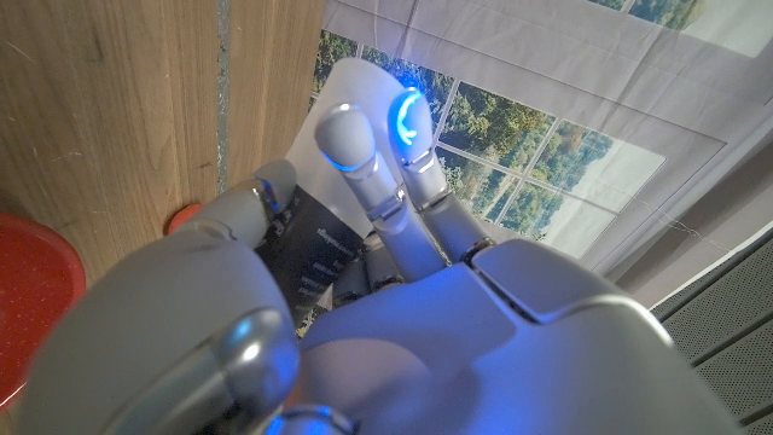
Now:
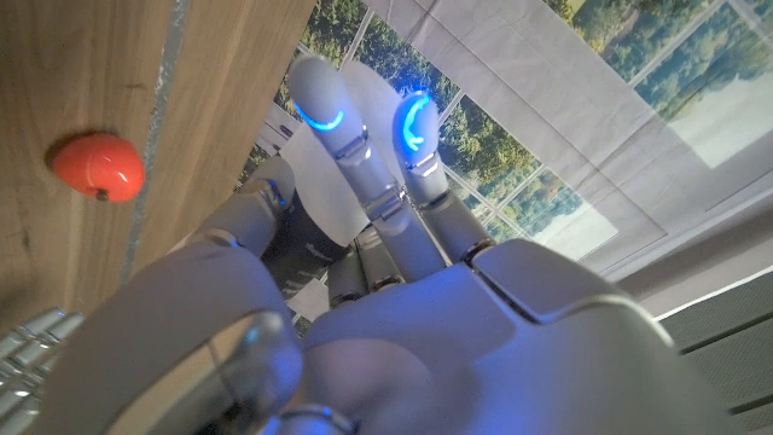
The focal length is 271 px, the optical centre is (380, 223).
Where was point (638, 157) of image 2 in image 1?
[659, 79]
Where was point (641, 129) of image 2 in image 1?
[658, 47]
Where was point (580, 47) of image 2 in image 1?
out of view
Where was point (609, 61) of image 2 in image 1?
out of view
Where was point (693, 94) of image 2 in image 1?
out of view
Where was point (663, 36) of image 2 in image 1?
out of view
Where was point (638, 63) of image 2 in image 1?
out of view
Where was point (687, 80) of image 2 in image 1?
out of view
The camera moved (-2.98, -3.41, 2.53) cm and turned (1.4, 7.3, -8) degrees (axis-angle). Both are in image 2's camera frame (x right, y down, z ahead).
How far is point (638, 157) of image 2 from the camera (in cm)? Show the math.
Match in image 1: (659, 79)
Lens distortion: small, but non-square pixels can throw off triangulation
Estimated depth ≈ 43.3 cm
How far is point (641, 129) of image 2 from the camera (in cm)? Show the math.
Match in image 1: (658, 47)
Lens distortion: small, but non-square pixels can throw off triangulation
Estimated depth ≈ 41.6 cm
